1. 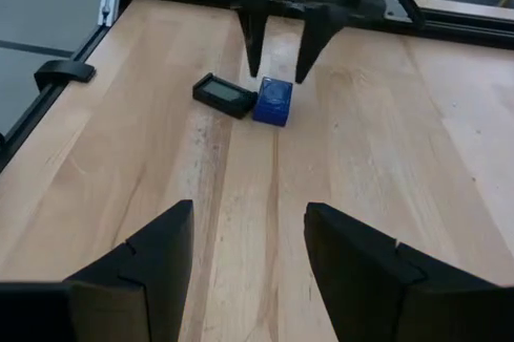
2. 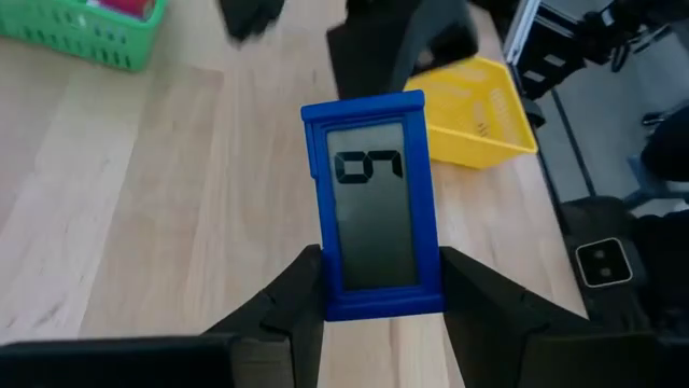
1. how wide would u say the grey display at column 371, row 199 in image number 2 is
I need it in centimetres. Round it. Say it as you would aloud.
two centimetres
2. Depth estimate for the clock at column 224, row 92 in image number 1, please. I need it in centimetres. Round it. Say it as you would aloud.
thirty-six centimetres
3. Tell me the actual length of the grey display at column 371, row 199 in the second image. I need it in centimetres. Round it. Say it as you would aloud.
five centimetres
